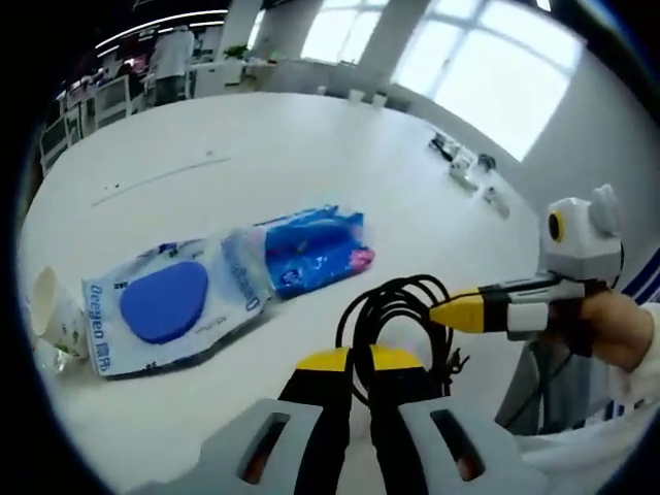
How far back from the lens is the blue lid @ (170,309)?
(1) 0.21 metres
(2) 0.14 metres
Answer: 2
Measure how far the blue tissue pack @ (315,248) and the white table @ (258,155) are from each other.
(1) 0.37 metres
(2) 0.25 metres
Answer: 2
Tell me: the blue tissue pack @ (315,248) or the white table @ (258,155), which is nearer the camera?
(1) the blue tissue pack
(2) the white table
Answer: 1
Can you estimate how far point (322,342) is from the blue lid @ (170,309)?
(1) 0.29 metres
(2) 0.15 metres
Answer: 2
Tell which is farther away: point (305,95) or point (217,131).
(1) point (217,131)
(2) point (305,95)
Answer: 2
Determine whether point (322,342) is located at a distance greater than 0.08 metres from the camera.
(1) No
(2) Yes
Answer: 2
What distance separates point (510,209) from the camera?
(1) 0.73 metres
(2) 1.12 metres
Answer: 1
